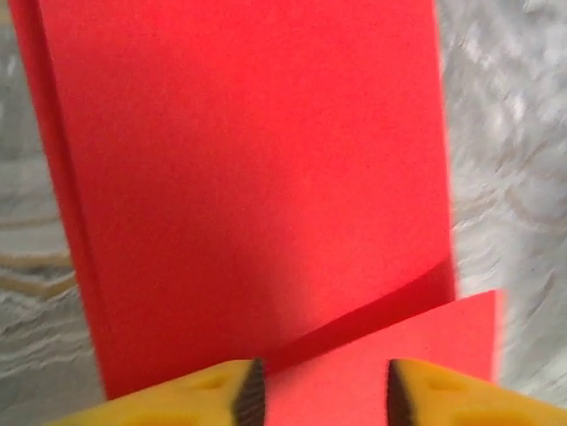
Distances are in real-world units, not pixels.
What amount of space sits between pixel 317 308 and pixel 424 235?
1.57 inches

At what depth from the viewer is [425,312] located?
0.132 m

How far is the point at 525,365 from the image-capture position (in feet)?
0.565

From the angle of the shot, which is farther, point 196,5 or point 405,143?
point 405,143

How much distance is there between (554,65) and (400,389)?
0.141m

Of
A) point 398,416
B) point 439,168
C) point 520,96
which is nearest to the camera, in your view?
point 398,416

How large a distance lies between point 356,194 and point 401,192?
0.054 feet

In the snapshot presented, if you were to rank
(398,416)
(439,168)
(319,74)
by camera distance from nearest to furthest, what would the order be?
(398,416), (319,74), (439,168)

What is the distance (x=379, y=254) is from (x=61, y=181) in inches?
2.90

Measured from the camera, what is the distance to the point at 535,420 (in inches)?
2.55

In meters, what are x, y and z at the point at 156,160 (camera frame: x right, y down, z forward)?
(-0.022, -0.009, 0.085)

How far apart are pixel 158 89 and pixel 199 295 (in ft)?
0.125

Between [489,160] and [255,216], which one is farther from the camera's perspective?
[489,160]

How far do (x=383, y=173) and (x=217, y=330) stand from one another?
55 mm

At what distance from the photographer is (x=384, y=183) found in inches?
4.66

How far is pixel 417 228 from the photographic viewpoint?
5.02 inches

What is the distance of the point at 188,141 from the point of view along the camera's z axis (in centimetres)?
8.8

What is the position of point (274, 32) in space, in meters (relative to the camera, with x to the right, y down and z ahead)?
(-0.002, -0.036, 0.095)

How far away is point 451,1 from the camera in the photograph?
127 mm

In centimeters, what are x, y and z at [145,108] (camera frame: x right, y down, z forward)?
(-2.3, -1.8, 8.2)

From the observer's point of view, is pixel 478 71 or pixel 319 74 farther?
pixel 478 71

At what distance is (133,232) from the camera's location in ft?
0.274

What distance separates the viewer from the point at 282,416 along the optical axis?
10.6 cm
